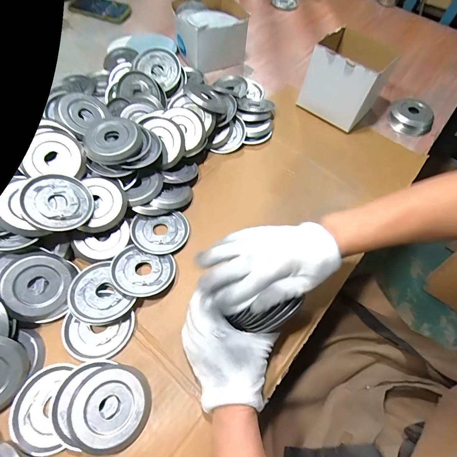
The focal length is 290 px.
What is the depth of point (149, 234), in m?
0.43
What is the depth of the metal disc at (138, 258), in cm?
39.6
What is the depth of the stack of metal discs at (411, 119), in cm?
61.9
